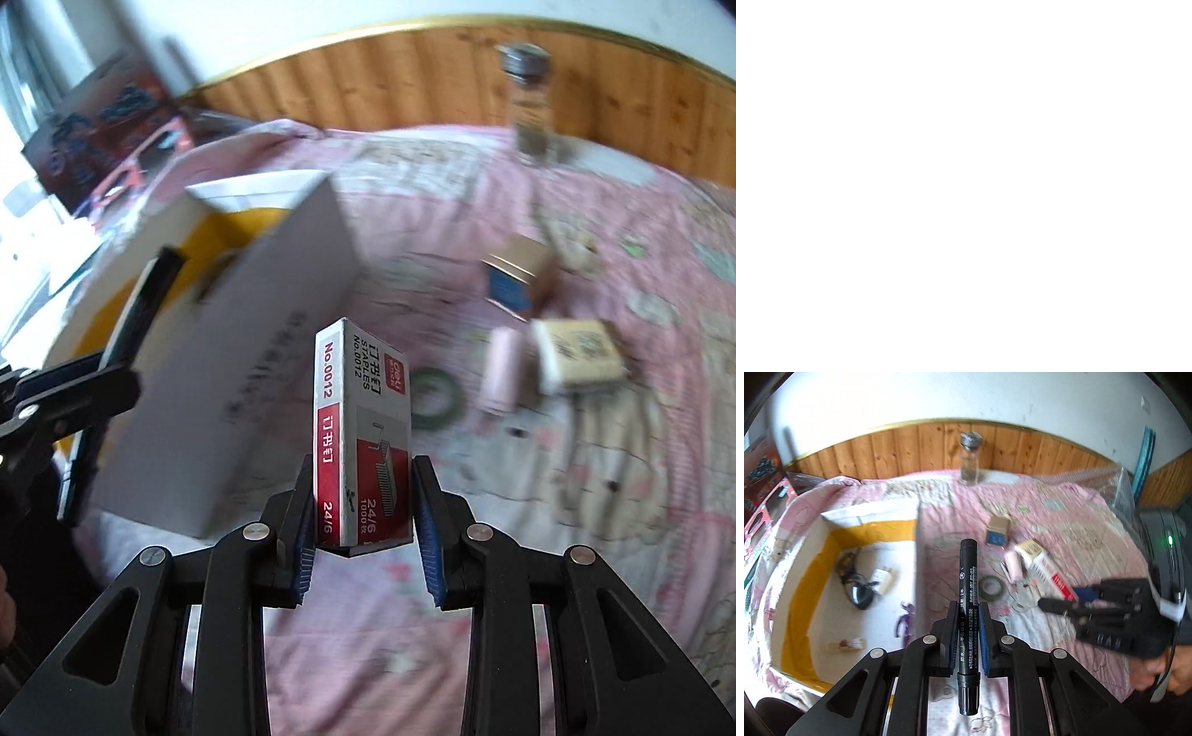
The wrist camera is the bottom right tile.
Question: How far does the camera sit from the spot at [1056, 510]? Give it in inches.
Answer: ~20.1 in

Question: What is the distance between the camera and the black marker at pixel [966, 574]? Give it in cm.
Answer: ~12.5 cm

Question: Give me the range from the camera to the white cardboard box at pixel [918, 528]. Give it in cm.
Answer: ~24.7 cm

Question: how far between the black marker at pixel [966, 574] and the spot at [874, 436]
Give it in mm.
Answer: ~652 mm

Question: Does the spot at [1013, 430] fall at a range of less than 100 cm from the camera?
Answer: yes

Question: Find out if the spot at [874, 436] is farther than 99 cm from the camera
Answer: no

